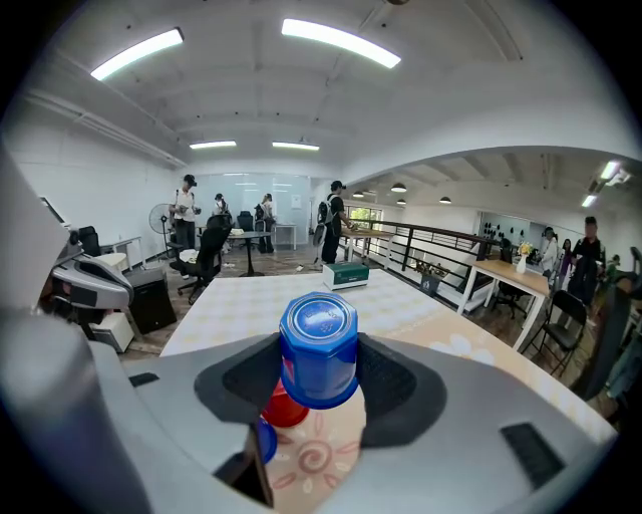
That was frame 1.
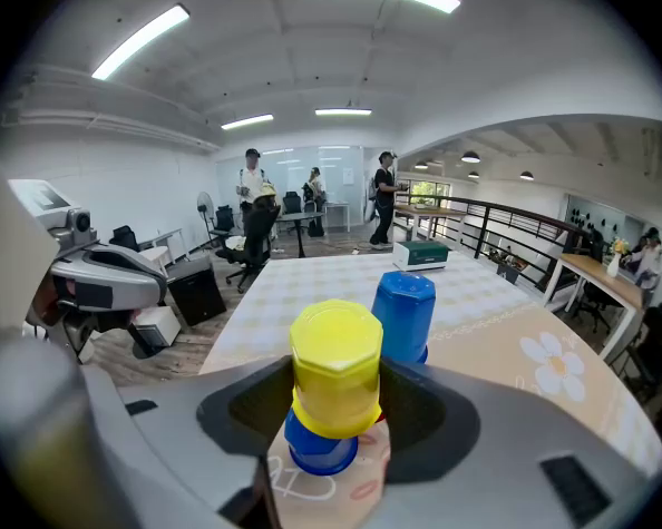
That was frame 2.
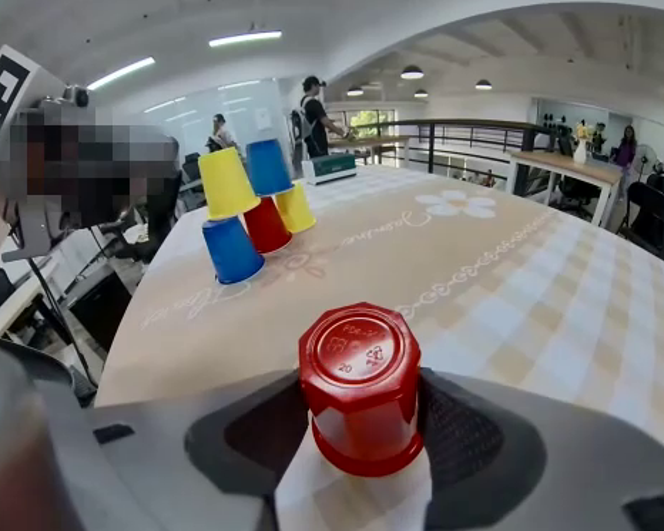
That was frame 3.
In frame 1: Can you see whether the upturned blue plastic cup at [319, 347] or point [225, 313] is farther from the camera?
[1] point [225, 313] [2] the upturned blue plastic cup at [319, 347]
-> [1]
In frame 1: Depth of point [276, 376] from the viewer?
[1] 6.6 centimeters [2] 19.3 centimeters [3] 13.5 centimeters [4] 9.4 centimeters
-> [4]
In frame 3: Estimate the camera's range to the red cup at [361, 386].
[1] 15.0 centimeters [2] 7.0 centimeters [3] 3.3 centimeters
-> [2]
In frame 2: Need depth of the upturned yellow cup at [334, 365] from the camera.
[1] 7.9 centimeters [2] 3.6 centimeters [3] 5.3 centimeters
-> [1]
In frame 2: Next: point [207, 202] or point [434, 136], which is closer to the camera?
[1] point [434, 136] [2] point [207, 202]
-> [1]
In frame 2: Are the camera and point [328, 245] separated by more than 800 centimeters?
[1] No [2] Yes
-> [1]
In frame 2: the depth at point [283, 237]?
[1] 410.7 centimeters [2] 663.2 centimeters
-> [1]
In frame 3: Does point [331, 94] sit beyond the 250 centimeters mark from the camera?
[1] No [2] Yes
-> [2]
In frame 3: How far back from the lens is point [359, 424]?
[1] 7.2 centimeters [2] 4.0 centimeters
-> [1]
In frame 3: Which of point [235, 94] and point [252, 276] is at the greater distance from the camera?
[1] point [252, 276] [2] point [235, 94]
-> [2]
